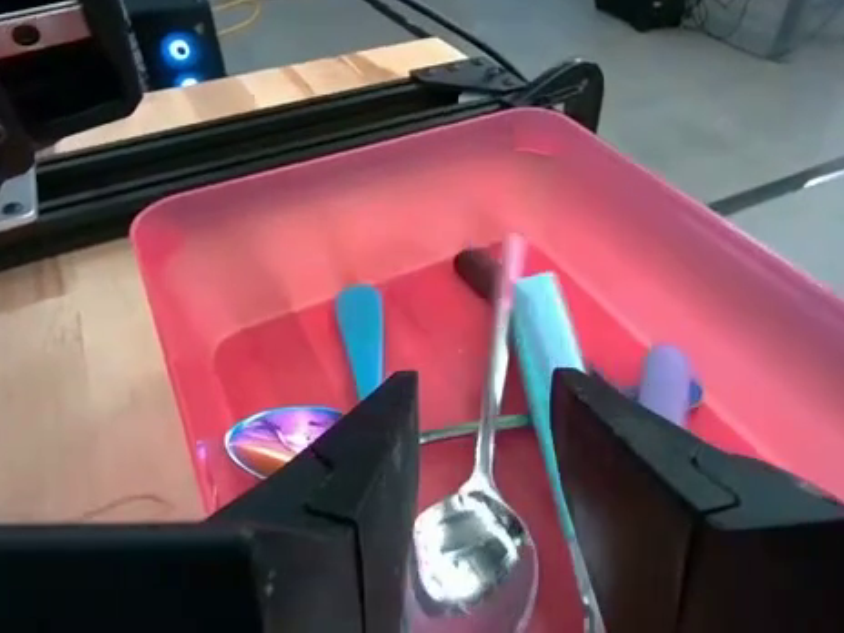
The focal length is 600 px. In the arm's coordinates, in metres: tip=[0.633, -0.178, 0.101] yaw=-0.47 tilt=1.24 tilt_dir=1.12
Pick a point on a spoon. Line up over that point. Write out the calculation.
Spoon: pixel (473, 552)
Where the gripper would land: (503, 617)
Error right in the picture ≈ -0.008 m
Error up in the picture ≈ 0.016 m
Picture right, in the arm's axes = (cos(yaw), sin(yaw)) = (cos(-0.47), sin(-0.47)) = (0.892, -0.453)
Picture up, in the arm's axes = (-sin(yaw), cos(yaw)) = (0.453, 0.892)
Move = error right · picture right + error up · picture up = -0.008 · (0.892, -0.453) + 0.016 · (0.453, 0.892) = (0.000, 0.018) m
Goal = tip + move = (0.633, -0.178) + (0.000, 0.018) = (0.633, -0.160) m
Length of the move = √(0.000² + 0.018²) = 0.018 m
Lined up before the move (within 0.02 m)? 0.018 < 0.02, so yes
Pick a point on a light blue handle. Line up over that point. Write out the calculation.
Light blue handle: pixel (357, 302)
Where the gripper would land: (503, 617)
Error right in the picture ≈ -0.057 m
Error up in the picture ≈ 0.139 m
Picture right, in the arm's axes = (cos(yaw), sin(yaw)) = (cos(-0.47), sin(-0.47)) = (0.892, -0.453)
Picture up, in the arm's axes = (-sin(yaw), cos(yaw)) = (0.453, 0.892)
Move = error right · picture right + error up · picture up = -0.057 · (0.892, -0.453) + 0.139 · (0.453, 0.892) = (0.012, 0.150) m
Goal = tip + move = (0.633, -0.178) + (0.012, 0.150) = (0.645, -0.028) m
Length of the move = √(0.012² + 0.150²) = 0.150 m
Lined up before the move (within 0.02 m)? 0.150 ≥ 0.02, so no
